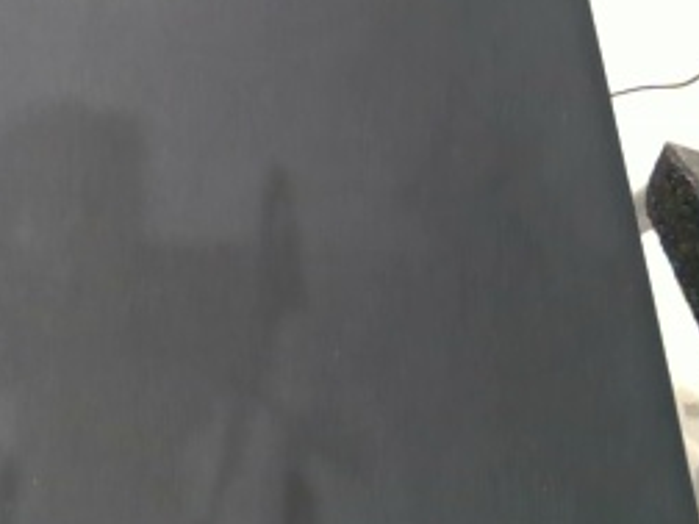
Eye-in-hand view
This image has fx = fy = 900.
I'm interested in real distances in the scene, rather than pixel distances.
The Euclidean distance from pixel [370, 397] to pixel [533, 223] measures one hundred eight millimetres.
The actual distance between pixel [145, 34] and pixel [151, 192] is close to seventy millimetres.
From the camera's viewpoint, the closer of pixel [151, 192] and pixel [533, 223] is pixel [151, 192].
